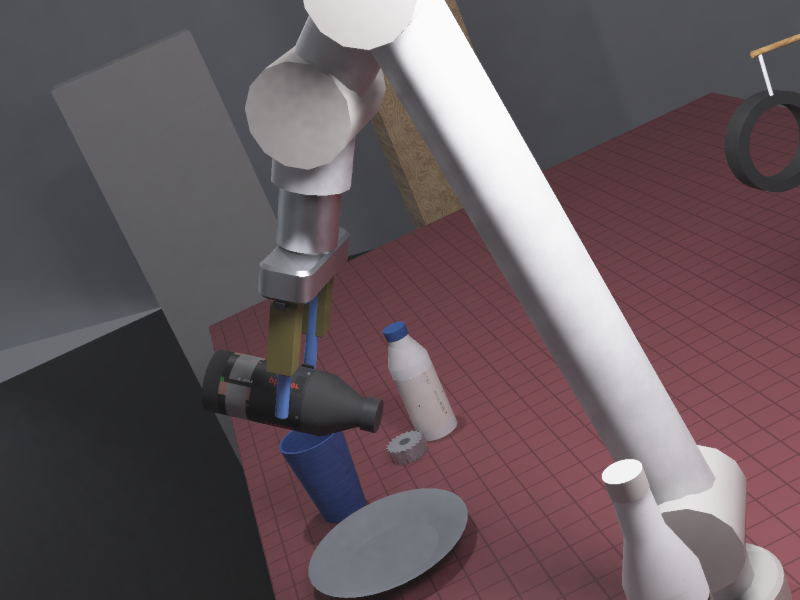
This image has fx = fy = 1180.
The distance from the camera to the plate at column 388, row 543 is 1.3 m.
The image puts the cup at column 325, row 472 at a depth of 1.4 m.
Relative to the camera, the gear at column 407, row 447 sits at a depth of 1.5 m.
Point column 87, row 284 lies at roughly 5.8 m from the camera.
